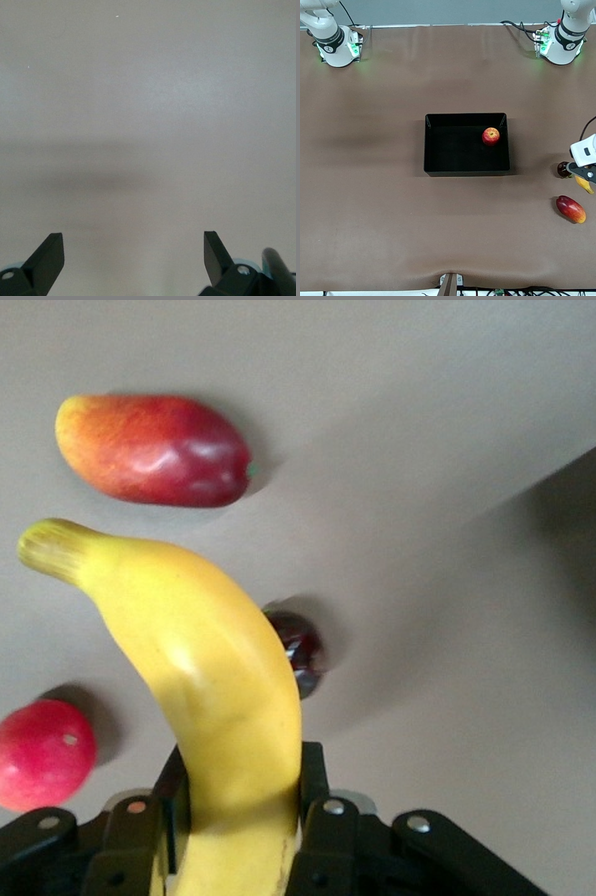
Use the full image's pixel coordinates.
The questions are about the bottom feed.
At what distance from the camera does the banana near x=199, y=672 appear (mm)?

120 mm

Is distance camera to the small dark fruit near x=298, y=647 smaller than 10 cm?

no

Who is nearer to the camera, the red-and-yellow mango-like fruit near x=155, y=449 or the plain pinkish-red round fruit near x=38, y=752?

the red-and-yellow mango-like fruit

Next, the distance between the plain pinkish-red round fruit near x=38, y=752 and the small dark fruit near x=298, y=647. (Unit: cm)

19.4 cm

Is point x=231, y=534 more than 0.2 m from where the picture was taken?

yes

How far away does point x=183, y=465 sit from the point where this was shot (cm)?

27.0 cm

